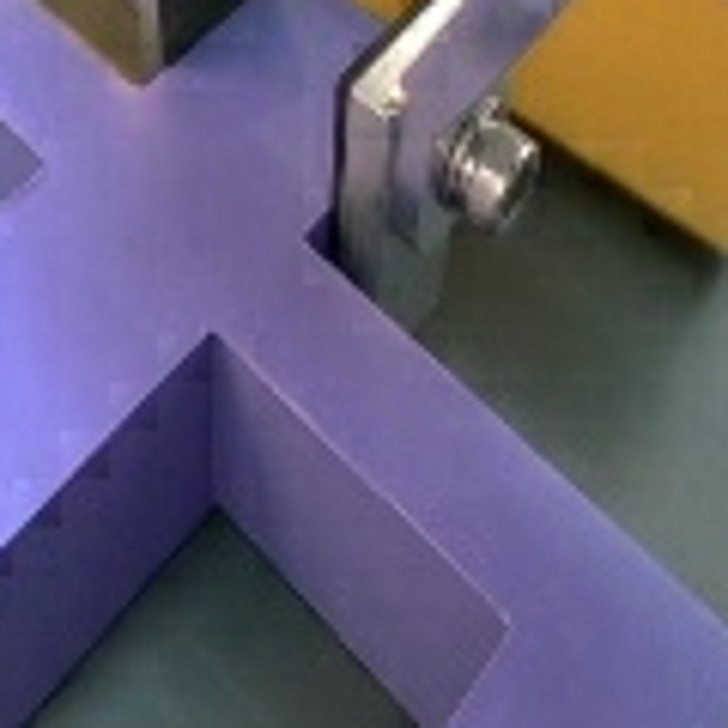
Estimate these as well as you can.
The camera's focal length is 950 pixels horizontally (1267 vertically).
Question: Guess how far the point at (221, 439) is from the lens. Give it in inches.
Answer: 5.3

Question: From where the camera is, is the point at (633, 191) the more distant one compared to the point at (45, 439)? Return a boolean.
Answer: True

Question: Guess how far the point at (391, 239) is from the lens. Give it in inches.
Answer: 5.4

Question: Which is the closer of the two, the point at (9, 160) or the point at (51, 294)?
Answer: point at (51, 294)

